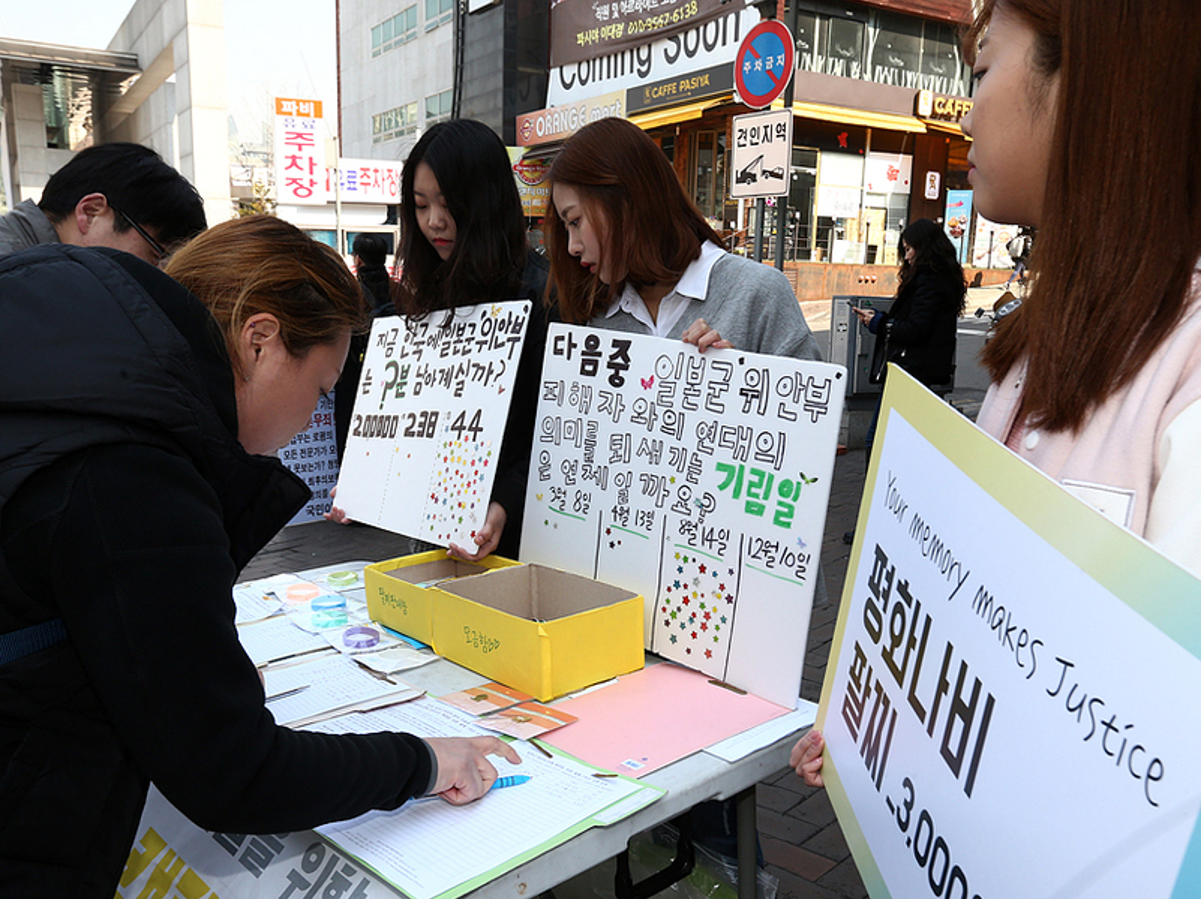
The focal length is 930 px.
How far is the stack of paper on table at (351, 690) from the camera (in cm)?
168.6
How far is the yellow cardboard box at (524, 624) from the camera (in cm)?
171.0
